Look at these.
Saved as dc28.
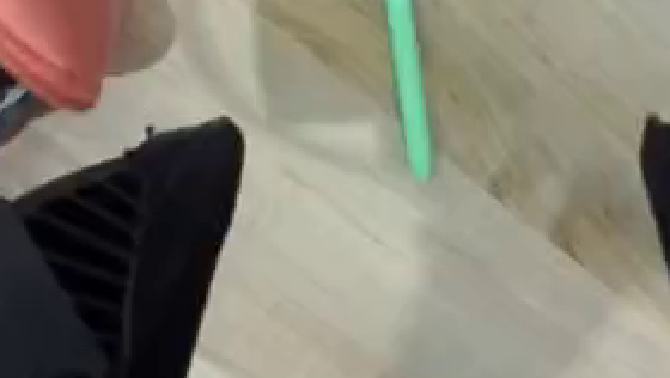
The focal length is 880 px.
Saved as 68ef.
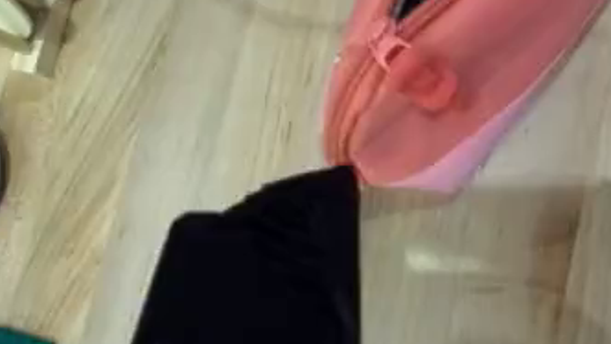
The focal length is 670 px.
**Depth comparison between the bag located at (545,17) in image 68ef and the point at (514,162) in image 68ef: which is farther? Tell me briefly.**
Looks like the point at (514,162) in image 68ef.

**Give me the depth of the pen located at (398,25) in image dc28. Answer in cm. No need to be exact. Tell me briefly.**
Somewhere near 32 cm.

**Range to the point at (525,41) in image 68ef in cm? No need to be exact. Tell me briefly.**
Depth: 26 cm.

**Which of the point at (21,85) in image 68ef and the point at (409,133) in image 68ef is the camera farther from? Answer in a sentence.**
The point at (21,85) in image 68ef lies farther out.

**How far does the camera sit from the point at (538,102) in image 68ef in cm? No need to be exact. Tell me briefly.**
About 31 cm.

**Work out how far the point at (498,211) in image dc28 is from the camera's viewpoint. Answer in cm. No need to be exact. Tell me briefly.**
36 cm, roughly.

